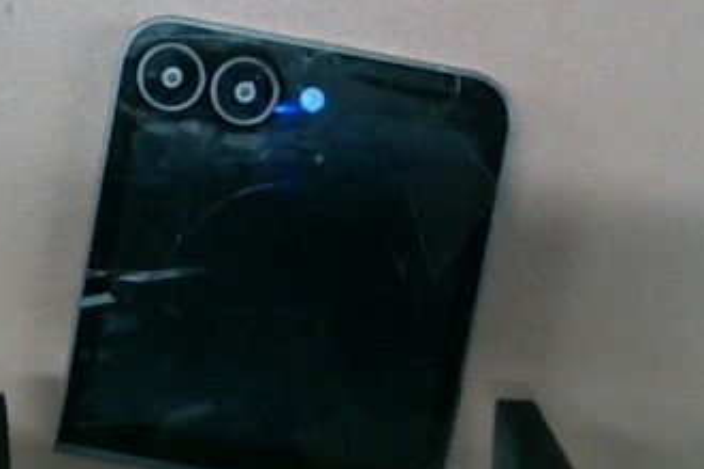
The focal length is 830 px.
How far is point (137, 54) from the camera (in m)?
0.154
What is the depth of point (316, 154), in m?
0.155
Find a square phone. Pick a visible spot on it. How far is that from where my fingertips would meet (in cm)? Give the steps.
Where the fingertips would meet: pixel (258, 418), depth ≈ 16.4 cm
Square phone: pixel (295, 212), depth ≈ 15.5 cm
Forward = object depth − fingertip depth = 15.5 − 16.4 = -0.9 cm
Right of the fingertips ≈ 0.8 cm
Down from the fingertips ≈ -4.2 cm
Distance = √(forward² + right² + down²) = √((-0.9)² + 0.8² + (-4.2)²) = 4.4 cm
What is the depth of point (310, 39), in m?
0.161
